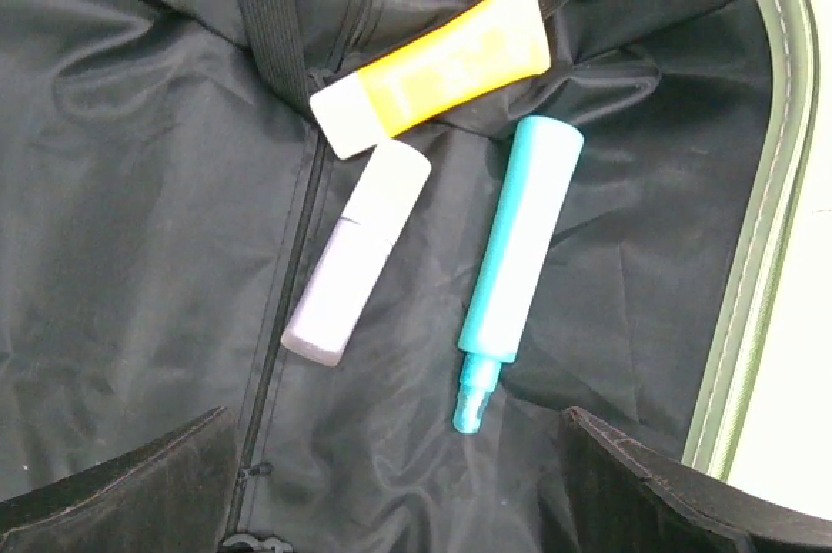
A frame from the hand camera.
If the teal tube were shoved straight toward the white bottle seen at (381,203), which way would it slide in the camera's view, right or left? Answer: left
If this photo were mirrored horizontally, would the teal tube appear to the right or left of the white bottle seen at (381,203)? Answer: left
